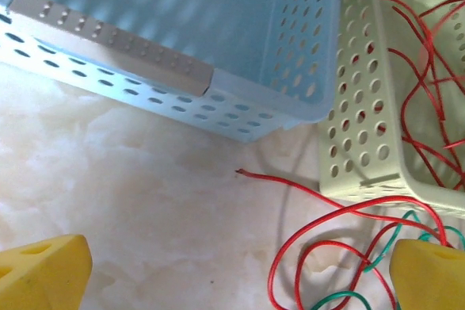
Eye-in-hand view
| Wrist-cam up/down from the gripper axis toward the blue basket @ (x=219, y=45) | up |
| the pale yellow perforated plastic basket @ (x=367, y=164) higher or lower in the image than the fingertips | higher |
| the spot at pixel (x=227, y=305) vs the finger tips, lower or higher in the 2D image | lower |
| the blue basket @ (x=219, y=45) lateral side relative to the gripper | left |
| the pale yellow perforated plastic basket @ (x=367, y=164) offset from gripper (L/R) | 0.079 meters right |
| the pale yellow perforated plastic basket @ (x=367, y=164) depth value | 0.194 meters |
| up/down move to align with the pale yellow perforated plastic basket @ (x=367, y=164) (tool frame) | 0.027 meters down |
